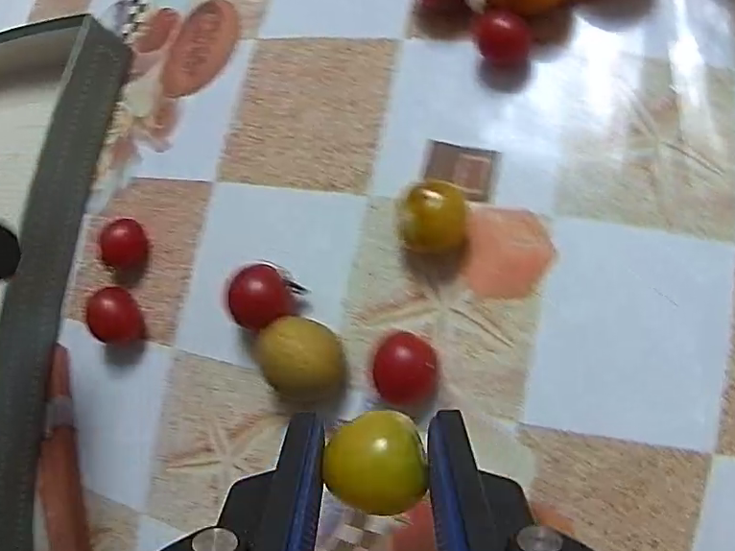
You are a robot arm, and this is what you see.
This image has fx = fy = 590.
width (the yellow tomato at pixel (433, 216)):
2.2 cm
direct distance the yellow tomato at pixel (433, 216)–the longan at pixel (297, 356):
5.7 cm
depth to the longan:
17.2 cm
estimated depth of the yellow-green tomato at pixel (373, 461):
11.2 cm
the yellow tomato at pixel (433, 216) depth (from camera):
17.4 cm
